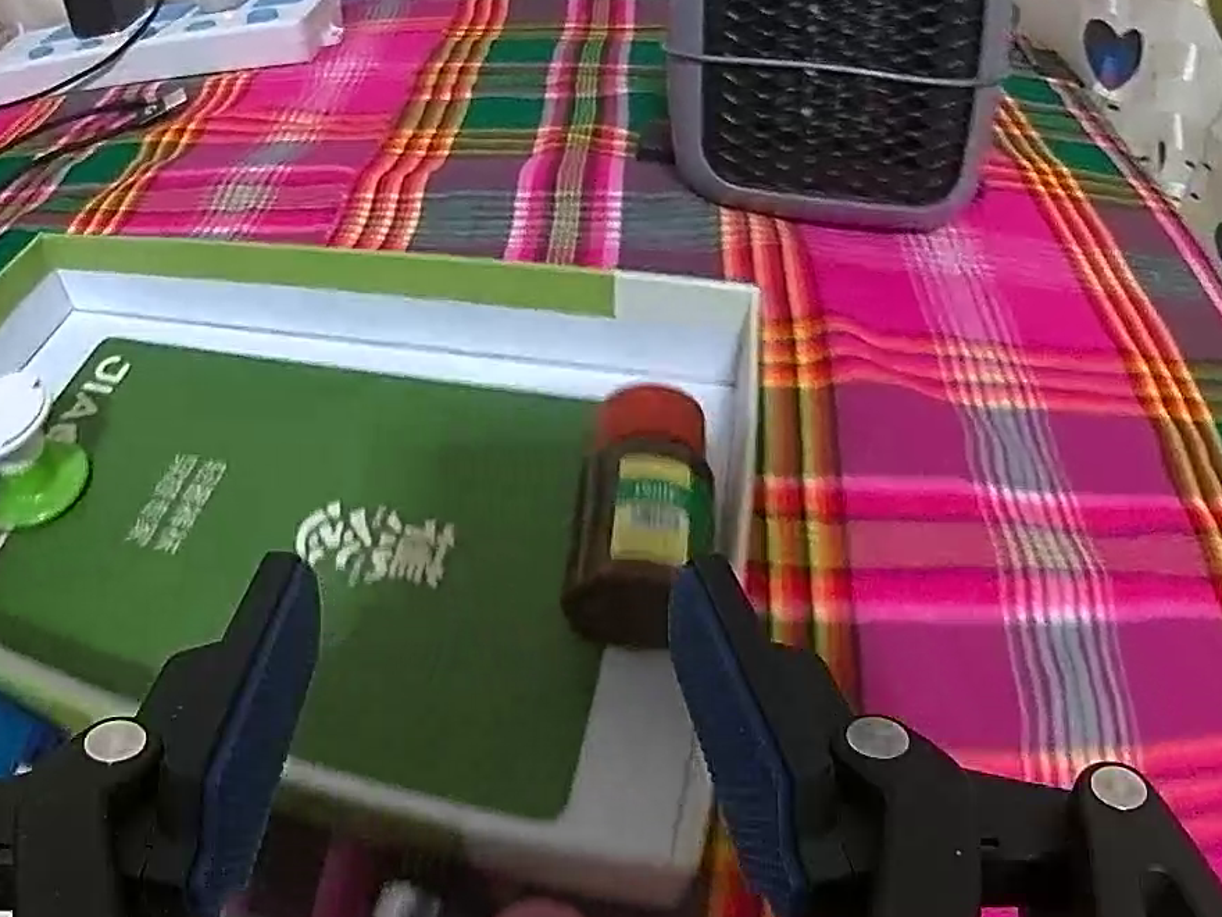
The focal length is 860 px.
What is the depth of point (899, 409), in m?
0.220
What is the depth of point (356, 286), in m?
0.247
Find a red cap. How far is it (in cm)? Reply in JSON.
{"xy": [667, 413], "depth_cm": 18.9}
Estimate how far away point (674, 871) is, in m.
0.137
